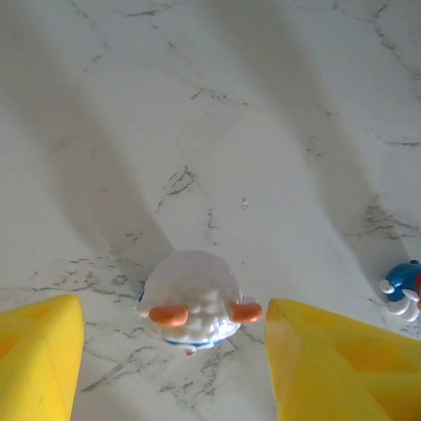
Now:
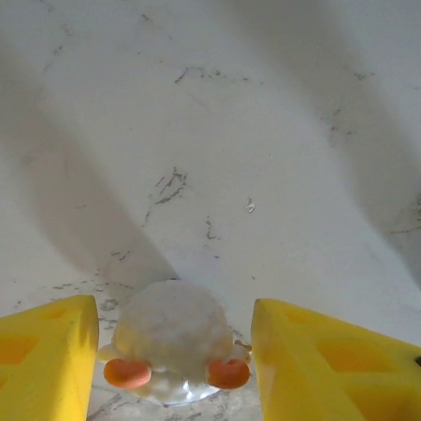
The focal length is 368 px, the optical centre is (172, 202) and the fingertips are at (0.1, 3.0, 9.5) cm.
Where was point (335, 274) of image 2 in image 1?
[306, 265]
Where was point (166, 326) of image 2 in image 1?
[197, 278]
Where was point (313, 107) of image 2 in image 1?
[295, 132]
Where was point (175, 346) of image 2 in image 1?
[207, 293]
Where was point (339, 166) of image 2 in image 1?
[311, 179]
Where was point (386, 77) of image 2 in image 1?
[346, 116]
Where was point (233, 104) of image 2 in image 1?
[235, 121]
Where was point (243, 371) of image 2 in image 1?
[257, 308]
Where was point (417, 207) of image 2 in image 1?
[366, 216]
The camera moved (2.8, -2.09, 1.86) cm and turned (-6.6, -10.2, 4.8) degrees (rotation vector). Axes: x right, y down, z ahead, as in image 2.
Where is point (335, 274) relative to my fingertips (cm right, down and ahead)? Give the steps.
Same point in image 1: (306, 265)
Lens distortion: small
With the camera's turn undone = (306, 265) rotated by (6.6, 10.2, -4.8) degrees = (388, 210)
Shift in y = 210 - 274 = -64 px
Pixels from centre = 210 - 202 = 8 px
Depth = (focal length * move down - pixels from centre * move ahead) / shift = (368 * (-2.09) - 8 * 1.86) / (-64) = (-769.12 - 14.88) / (-64) = -784 / (-64) = 12.2 cm
Right of the camera = (x - centre x) * depth / focal length = (335 - 172) * 12.2 / 368 = 5.4 cm
Down from the camera = (y - centre y) * depth / focal length = (274 - 202) * 12.2 / 368 = 2.4 cm
Offset = (right, down, depth) - fingertips = (5.4, 2.4, 12.2) - (0.1, 3.0, 9.5) = (5.3, -0.6, 2.7) cm
Between the fingers? no
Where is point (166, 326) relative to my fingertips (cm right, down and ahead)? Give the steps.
Same point in image 1: (197, 278)
Lens distortion: small
With the camera's turn undone = (197, 278) rotated by (6.6, 10.2, -4.8) degrees = (268, 231)
Shift in x = 268 - 166 = 102 px
Pixels from centre = 268 - 172 = 96 px
Depth = (focal length * move right - pixels from centre * move ahead) / shift = (368 * 2.8 - 96 * 1.86) / 102 = (1030.4 - 178.56) / 102 = 851.84 / 102 = 8.4 cm
Right of the camera = (x - centre x) * depth / focal length = (166 - 172) * 8.4 / 368 = -0.1 cm
Down from the camera = (y - centre y) * depth / focal length = (326 - 202) * 8.4 / 368 = 2.8 cm
Offset = (right, down, depth) - fingertips = (-0.1, 2.8, 8.4) - (0.1, 3.0, 9.5) = (-0.2, -0.2, -1.1) cm
Between the fingers? yes
